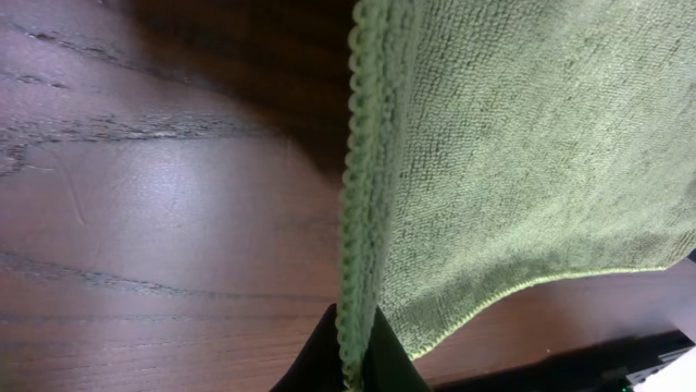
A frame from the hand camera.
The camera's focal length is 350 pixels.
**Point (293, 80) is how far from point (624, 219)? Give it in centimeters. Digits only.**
19.8

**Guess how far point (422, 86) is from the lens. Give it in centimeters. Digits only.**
10.4

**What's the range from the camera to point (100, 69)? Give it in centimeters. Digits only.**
7.6

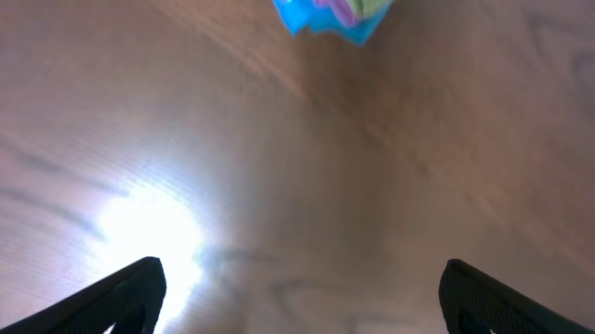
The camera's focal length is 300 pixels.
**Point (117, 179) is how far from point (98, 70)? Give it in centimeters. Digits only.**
11.5

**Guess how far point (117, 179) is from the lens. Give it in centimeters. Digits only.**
32.5

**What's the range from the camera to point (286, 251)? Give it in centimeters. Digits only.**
37.2

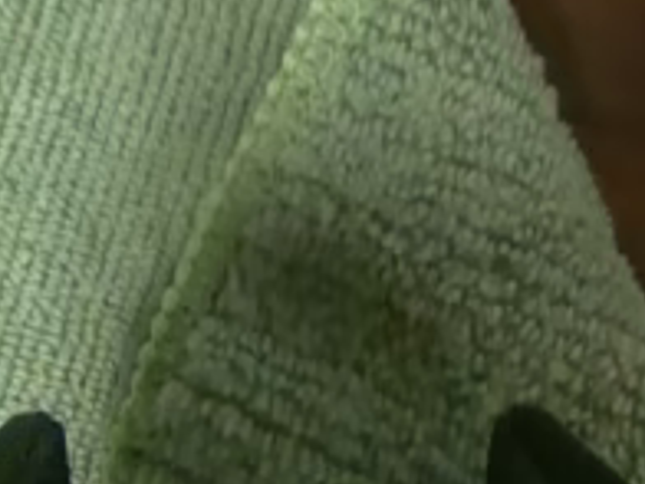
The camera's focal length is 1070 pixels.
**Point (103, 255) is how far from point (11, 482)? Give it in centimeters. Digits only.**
3.7

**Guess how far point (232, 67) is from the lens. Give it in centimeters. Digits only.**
11.7

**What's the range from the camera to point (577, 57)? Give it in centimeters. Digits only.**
12.1

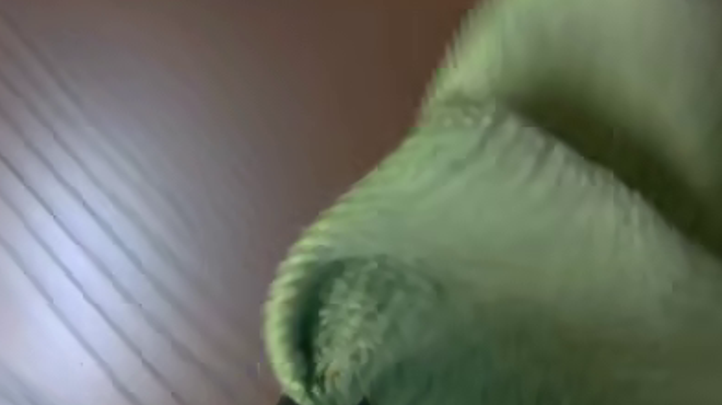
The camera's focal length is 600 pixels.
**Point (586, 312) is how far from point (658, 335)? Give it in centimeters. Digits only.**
1.8

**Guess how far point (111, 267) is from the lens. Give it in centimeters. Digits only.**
15.2

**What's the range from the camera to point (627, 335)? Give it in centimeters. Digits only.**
14.9

